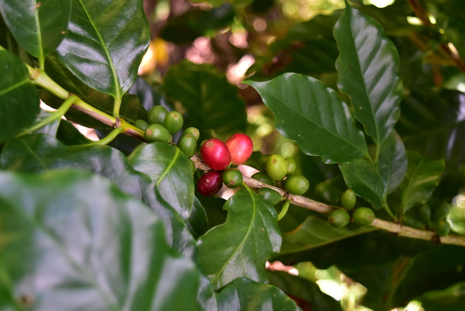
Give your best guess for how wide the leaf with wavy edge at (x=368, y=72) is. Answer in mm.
33
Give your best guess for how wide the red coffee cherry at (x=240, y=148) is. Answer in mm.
14
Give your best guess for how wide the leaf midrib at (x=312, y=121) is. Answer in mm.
1
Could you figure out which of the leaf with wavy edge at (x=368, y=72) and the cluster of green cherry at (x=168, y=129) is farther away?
leaf with wavy edge
